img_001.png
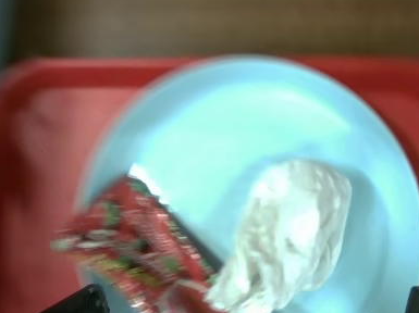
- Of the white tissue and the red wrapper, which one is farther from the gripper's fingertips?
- the red wrapper
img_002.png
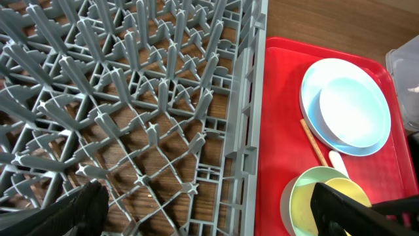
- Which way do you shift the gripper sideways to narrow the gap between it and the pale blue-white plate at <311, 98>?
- right
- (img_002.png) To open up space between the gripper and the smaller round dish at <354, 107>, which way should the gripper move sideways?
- left
